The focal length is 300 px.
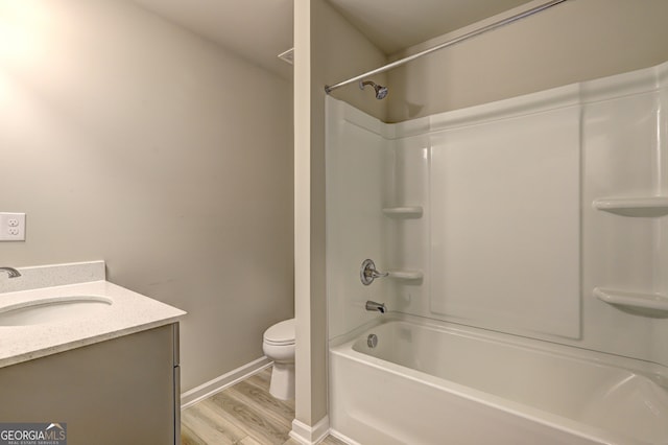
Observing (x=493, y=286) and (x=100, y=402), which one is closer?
(x=100, y=402)

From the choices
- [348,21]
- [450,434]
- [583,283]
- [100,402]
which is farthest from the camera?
[348,21]

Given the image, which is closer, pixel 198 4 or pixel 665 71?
pixel 665 71

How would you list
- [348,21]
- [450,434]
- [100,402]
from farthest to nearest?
[348,21] → [450,434] → [100,402]

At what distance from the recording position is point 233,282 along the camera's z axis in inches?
89.1

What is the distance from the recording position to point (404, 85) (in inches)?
87.4

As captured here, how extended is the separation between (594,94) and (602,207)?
1.89ft

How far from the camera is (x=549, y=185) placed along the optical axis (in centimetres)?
163

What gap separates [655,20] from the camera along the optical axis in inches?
57.0

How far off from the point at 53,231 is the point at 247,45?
5.45ft

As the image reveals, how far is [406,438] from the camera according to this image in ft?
4.58

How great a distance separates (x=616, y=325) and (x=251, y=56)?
9.16 feet

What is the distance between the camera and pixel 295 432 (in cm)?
165

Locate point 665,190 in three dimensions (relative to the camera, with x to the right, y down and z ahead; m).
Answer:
(1.49, -0.14, 1.37)

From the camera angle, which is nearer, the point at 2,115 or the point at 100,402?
the point at 100,402

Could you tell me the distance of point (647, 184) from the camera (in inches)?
55.9

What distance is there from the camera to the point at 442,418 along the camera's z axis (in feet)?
4.26

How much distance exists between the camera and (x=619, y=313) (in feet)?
4.84

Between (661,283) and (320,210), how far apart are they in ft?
5.35

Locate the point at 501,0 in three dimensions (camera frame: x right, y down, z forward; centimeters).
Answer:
(95, -126, 172)

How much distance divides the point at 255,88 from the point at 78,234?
1556 mm

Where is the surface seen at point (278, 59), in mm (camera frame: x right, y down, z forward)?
(-432, -1264, 2355)

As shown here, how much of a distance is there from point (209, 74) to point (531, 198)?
2198 mm
